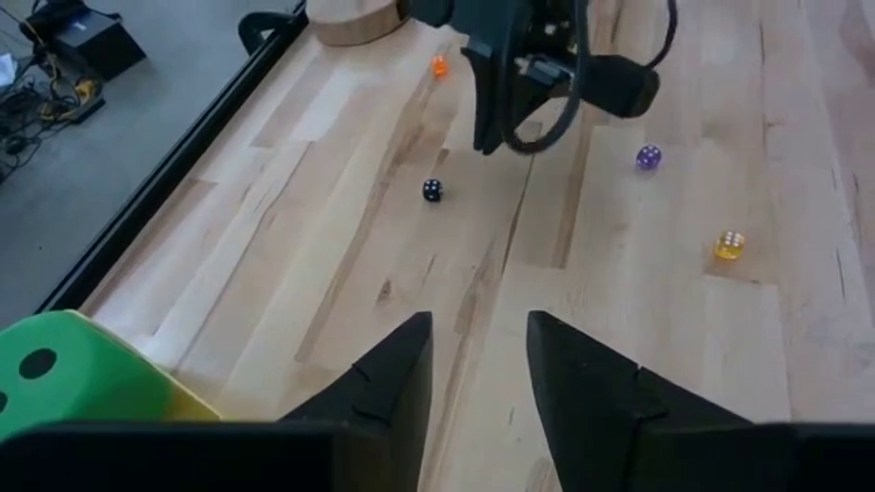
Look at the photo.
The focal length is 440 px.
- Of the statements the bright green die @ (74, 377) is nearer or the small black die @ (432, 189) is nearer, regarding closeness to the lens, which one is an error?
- The small black die is nearer
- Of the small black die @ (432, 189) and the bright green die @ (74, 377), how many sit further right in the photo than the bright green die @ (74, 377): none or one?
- One
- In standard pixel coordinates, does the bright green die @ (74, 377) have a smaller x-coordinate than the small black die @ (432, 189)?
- Yes
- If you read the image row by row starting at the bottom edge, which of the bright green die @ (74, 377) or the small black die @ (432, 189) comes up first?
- The bright green die
